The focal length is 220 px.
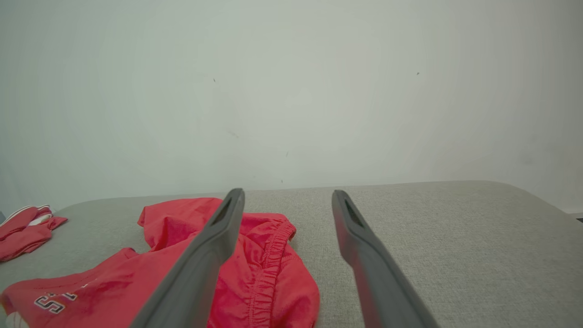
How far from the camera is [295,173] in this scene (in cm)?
71.9

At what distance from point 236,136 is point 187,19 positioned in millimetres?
339

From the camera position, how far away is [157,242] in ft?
0.86

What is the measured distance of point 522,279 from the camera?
198 millimetres

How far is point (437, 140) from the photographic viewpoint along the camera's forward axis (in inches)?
24.79

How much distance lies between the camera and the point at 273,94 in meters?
0.63

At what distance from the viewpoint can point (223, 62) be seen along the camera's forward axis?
24.22 inches

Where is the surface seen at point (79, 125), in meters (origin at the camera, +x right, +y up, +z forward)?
(-0.712, 0.129, 0.737)

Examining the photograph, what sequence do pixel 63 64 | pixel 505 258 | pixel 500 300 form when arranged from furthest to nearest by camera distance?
pixel 63 64
pixel 505 258
pixel 500 300

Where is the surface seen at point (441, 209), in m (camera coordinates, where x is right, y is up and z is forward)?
(0.222, -0.067, 0.321)

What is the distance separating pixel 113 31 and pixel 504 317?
950mm

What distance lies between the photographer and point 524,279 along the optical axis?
198 millimetres

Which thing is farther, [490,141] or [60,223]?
[490,141]

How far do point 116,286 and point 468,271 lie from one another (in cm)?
34.6

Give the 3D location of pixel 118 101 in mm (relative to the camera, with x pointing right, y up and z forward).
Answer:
(-538, 197, 691)

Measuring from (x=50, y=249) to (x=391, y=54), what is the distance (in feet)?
2.62

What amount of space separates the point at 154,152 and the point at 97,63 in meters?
0.31

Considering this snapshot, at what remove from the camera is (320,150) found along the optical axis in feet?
2.23

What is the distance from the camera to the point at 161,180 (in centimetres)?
78.4

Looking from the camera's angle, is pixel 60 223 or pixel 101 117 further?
pixel 101 117

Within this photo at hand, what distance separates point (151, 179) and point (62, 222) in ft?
1.22

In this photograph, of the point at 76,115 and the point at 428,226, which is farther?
the point at 76,115

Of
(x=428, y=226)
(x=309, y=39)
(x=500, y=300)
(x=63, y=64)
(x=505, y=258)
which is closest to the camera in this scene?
(x=500, y=300)
